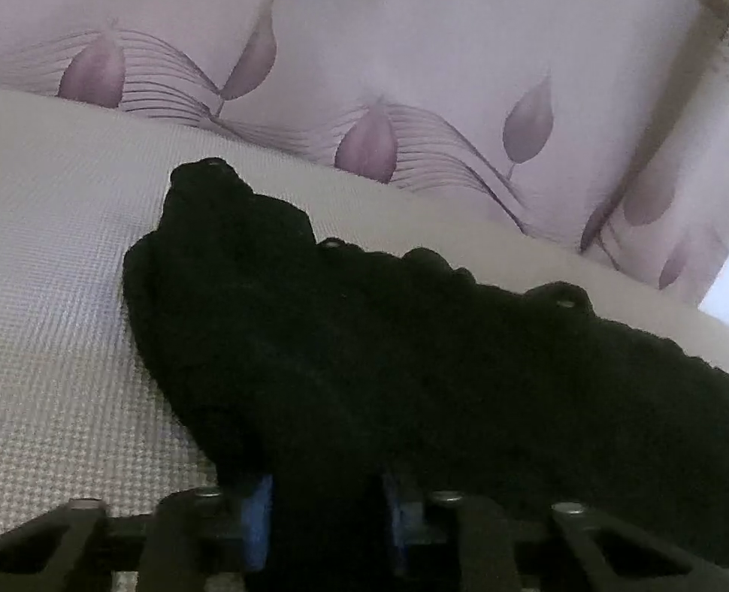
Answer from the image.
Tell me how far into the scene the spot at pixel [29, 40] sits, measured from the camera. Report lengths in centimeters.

about 38.1 centimeters

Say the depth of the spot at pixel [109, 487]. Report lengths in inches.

about 6.6 inches

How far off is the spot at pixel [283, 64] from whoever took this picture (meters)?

about 0.444 meters

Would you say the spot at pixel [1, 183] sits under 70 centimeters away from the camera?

yes

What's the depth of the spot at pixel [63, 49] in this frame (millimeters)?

about 395 millimeters

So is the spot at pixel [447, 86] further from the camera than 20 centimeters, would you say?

yes

